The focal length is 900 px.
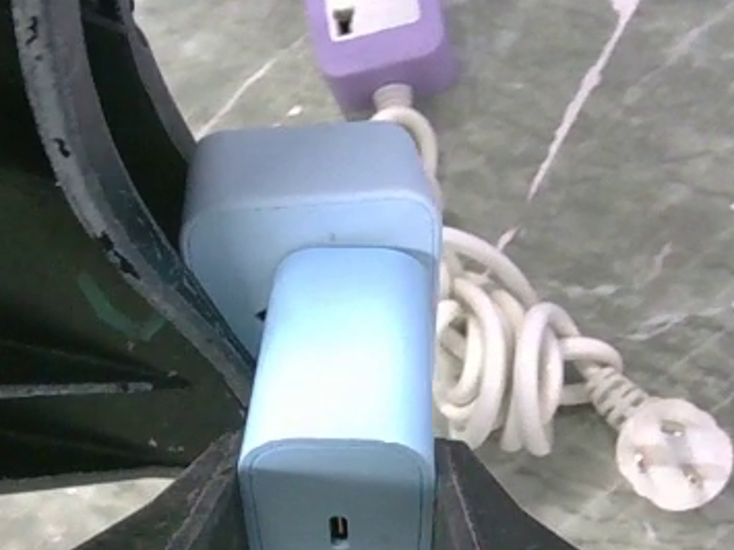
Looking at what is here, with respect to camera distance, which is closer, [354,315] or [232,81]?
[354,315]

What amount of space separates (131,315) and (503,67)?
0.801ft

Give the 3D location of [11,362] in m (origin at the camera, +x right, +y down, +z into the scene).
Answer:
(-0.056, 0.014, 0.142)

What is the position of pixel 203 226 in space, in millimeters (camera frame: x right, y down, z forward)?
(-27, -8, 147)

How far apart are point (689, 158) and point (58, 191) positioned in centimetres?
26.3

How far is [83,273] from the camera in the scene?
139mm

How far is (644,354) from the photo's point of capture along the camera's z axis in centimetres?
31.9

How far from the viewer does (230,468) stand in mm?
125

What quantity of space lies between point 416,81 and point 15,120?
0.243 metres

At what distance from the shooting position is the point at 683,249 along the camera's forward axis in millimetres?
324

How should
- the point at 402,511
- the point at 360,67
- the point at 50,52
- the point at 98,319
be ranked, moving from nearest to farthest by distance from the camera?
the point at 50,52 → the point at 402,511 → the point at 98,319 → the point at 360,67

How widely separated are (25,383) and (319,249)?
0.052 meters

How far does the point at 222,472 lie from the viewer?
0.122 m

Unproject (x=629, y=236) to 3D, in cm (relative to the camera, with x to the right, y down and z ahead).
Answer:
(9.6, -1.4, 33.0)

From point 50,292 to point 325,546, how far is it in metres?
0.058

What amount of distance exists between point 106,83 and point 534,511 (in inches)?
8.75

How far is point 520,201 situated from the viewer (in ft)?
1.119

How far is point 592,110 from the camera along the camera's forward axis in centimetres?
34.3

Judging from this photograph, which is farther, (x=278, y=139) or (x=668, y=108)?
(x=668, y=108)

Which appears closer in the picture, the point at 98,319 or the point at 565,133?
the point at 98,319

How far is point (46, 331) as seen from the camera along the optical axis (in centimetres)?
14.4

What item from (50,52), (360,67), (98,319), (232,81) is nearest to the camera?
(50,52)

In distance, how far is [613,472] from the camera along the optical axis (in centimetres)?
31.1
